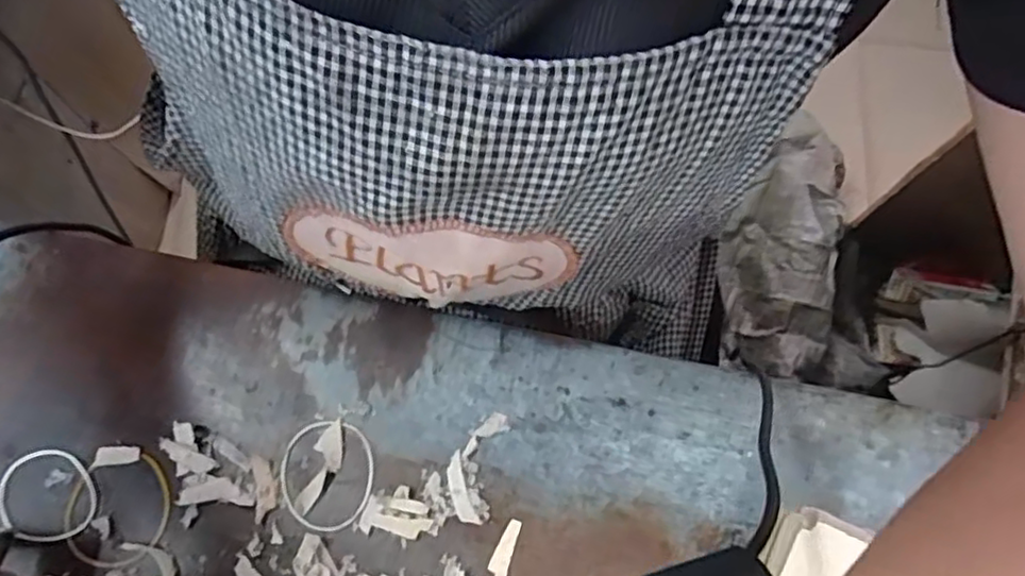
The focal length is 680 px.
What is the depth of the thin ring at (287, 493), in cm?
35.5
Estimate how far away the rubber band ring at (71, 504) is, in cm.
34.8
